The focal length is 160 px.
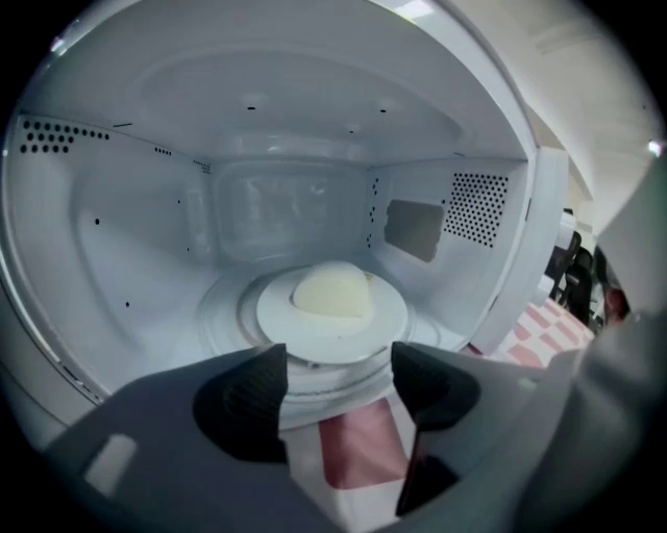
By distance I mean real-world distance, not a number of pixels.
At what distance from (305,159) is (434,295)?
0.964 feet

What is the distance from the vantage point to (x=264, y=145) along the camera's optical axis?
193 millimetres

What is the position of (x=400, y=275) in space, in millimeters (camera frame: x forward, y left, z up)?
(239, -102, -14)

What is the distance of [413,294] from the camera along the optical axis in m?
0.21

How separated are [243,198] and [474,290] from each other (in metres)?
0.35

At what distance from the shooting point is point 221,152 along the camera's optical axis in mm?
171

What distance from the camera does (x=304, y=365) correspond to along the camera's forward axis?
0.10 m

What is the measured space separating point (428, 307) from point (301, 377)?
17.0 cm

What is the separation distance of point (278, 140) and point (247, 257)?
0.690 feet

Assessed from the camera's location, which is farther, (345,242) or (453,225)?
(345,242)

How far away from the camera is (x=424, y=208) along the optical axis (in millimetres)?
184

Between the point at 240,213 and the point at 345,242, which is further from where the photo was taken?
the point at 345,242

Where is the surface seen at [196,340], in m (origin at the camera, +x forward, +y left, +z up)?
(0.107, 0.127, -0.068)

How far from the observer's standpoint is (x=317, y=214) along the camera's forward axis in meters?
0.30

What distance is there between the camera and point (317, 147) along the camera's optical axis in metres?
0.22

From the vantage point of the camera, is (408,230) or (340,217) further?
(340,217)

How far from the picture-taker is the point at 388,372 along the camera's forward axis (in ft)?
0.35
